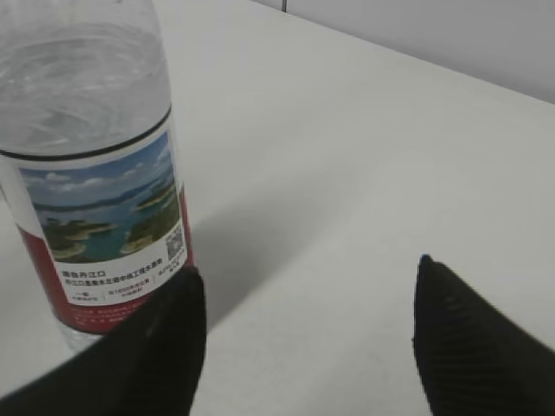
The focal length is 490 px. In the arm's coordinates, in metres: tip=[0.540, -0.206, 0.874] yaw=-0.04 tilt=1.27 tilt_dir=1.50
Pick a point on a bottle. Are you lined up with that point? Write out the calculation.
Bottle: pixel (84, 141)
Going straight down, the gripper lands: below the picture
Error right in the picture: about -0.069 m
Error up in the picture: about 0.052 m
Picture right, in the arm's axes = (cos(yaw), sin(yaw)) = (cos(-0.04), sin(-0.04)) = (0.999, -0.040)
Picture up, in the arm's axes = (-sin(yaw), cos(yaw)) = (0.040, 0.999)
Move = error right * picture right + error up * picture up = -0.069 * (0.999, -0.040) + 0.052 * (0.040, 0.999) = (-0.067, 0.055) m
Goal = tip + move = (0.540, -0.206) + (-0.067, 0.055) = (0.473, -0.151) m
Length of the move = sqrt((-0.067)^2 + 0.055^2) = 0.087 m
Lined up (within 0.02 m)? 0.087 >= 0.02, so no
